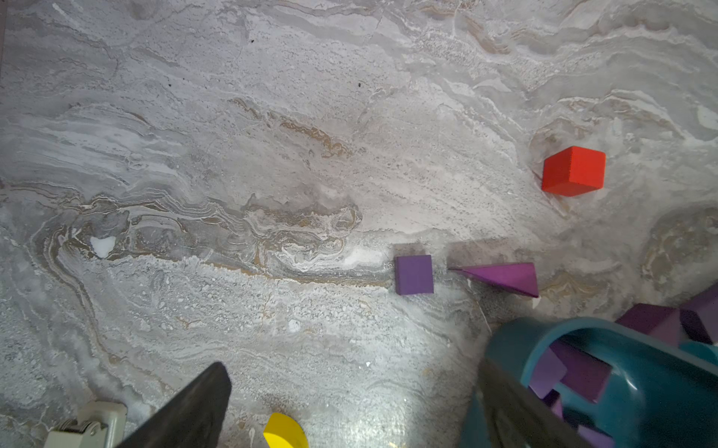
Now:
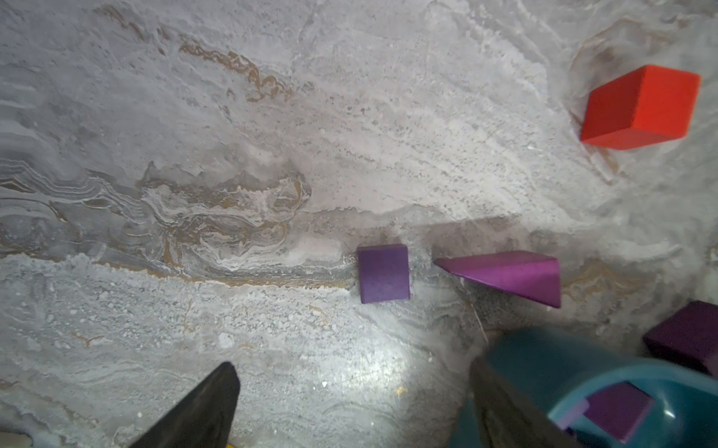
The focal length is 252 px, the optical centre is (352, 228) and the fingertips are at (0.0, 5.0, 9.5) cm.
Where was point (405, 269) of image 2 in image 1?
[430, 272]
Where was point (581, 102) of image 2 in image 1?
[539, 165]
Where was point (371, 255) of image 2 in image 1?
[404, 261]
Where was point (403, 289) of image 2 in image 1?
[429, 286]
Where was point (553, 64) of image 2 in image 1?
[519, 142]
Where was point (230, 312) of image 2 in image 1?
[299, 303]
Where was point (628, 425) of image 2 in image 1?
[597, 388]
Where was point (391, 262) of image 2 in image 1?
[419, 266]
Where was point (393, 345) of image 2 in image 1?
[421, 333]
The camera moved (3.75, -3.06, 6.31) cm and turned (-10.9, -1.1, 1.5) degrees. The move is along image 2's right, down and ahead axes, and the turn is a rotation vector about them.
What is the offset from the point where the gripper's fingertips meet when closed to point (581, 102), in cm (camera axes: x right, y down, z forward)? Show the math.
In image 1: (539, 165)
Lens distortion: small
Without the rotation = (539, 165) rotated by (10.9, 1.1, -1.5) degrees = (558, 104)
Shift in x = 558 - 581 = -23 px
Pixels from centre = 558 - 352 = 206 px
Depth = (focal length · move right - pixels from centre · move ahead) / shift = (252 · 3.75 - 206 · 6.31) / (-23) = (945 - 1299.86) / (-23) = -354.86 / (-23) = 15.4 cm
Right of the camera ≈ 14.0 cm
Down from the camera ≈ -7.3 cm
Offset = (right, down, depth) - fingertips = (14.0, -7.3, 15.4) - (0.0, 5.0, 9.5) = (14.0, -12.3, 5.9) cm
Between the fingers? no
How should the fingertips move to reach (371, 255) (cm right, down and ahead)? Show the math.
In image 1: (404, 261)
Lens distortion: small
Without the rotation = (404, 261) rotated by (10.9, 1.1, -1.5) degrees = (409, 211)
Shift in y = 211 - 255 = -44 px
Pixels from centre = 211 - 228 = -17 px
Depth = (focal length · move down - pixels from centre · move ahead) / shift = (252 · (-3.06) - (-17) · 6.31) / (-44) = (-771.12 - (-107.27)) / (-44) = -663.85 / (-44) = 15.1 cm
Right of the camera = (x - centre x) · depth / focal length = (371 - 352) · 15.1 / 252 = 1.1 cm
Down from the camera = (y - centre y) · depth / focal length = (255 - 228) · 15.1 / 252 = 1.6 cm
Offset = (right, down, depth) - fingertips = (1.1, 1.6, 15.1) - (0.0, 5.0, 9.5) = (1.1, -3.4, 5.6) cm
Between the fingers? no
